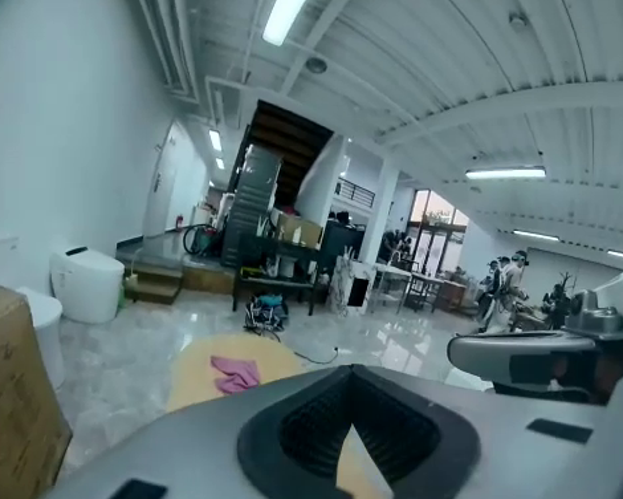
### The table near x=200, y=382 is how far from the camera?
0.56 metres

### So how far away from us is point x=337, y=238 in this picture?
3.18 metres

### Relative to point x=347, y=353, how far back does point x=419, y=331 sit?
0.90 metres

